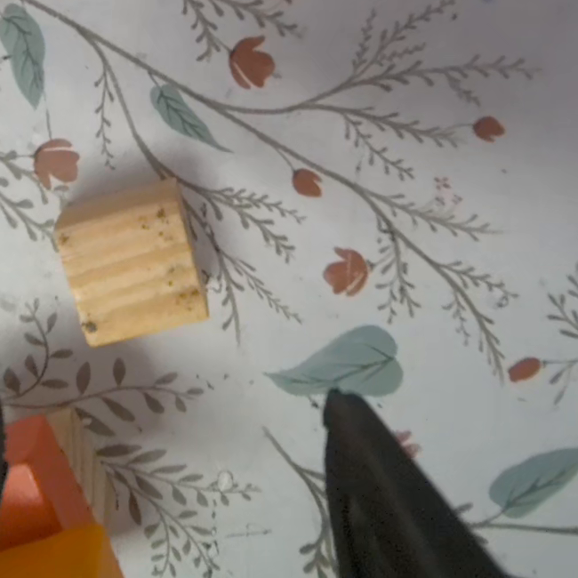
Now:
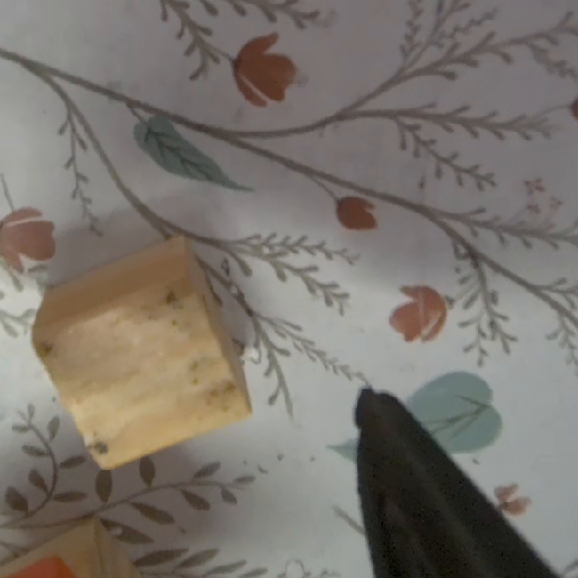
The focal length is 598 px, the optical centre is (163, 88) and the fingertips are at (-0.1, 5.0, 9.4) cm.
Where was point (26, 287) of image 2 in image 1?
[50, 201]
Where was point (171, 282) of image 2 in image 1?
[163, 205]
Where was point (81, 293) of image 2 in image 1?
[93, 207]
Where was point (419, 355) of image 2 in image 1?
[343, 306]
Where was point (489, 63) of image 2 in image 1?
[416, 83]
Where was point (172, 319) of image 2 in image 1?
[159, 230]
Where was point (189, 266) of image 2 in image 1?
[177, 196]
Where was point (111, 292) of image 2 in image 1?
[117, 207]
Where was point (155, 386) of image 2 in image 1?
[140, 282]
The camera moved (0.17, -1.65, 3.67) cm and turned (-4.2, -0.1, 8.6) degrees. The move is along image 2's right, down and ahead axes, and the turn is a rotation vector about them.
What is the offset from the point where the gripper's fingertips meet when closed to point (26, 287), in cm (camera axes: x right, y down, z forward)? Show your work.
Match in image 1: (50, 201)
Lens distortion: small
With the camera's turn undone = (50, 201) rotated by (4.2, 0.1, -8.6) degrees = (67, 172)
Shift in y = 172 − 287 = -115 px
Pixels from centre = 172 − 88 = 84 px
Depth = (focal length × move down − pixels from centre × move ahead) / shift = (598 × (-1.65) − 84 × 3.67) / (-115) = (-986.7 − 308.28) / (-115) = -1294.98 / (-115) = 11.3 cm
Right of the camera ≈ -2.6 cm
Down from the camera ≈ 3.5 cm
From the fingertips = (right, down, depth) − fingertips = (-2.6, 3.5, 11.3) − (-0.1, 5.0, 9.4) = (-2.5, -1.5, 1.9) cm
Between the fingers? no
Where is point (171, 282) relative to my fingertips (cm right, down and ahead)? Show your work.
Match in image 1: (163, 205)
Lens distortion: small
With the camera's turn undone = (163, 205) rotated by (4.2, 0.1, -8.6) degrees = (178, 159)
Shift in y = 159 − 282 = -123 px
Pixels from centre = 159 − 88 = 71 px
Depth = (focal length × move down − pixels from centre × move ahead) / shift = (598 × (-1.65) − 71 × 3.67) / (-123) = (-986.7 − 260.57) / (-123) = -1247.27 / (-123) = 10.1 cm
Right of the camera ≈ 0.1 cm
Down from the camera ≈ 3.1 cm
From the fingertips = (right, down, depth) − fingertips = (0.1, 3.1, 10.1) − (-0.1, 5.0, 9.4) = (0.2, -1.9, 0.7) cm
Between the fingers? no
